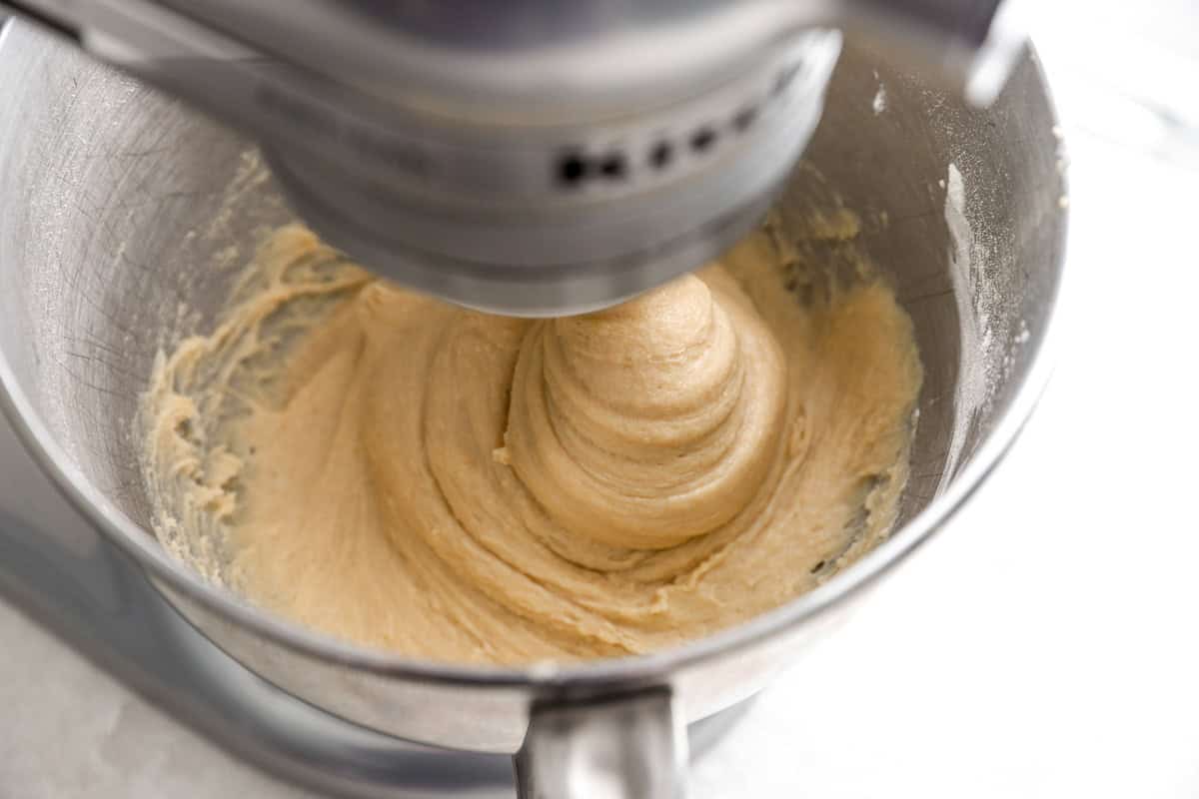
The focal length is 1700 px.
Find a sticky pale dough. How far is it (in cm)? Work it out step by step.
Location: (528, 454)
Opposite edges: (150, 466), (905, 442)
Apparent size = √((905 - 150)² + (466 - 442)²) = 755 px
Real size ≈ 17.5 cm
Distance from the camera = focal length × real size / apparent size = 1700 × 17.5 / 755 = 39.4 cm
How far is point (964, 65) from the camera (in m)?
0.243
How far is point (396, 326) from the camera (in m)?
0.425
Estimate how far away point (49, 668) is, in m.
0.382
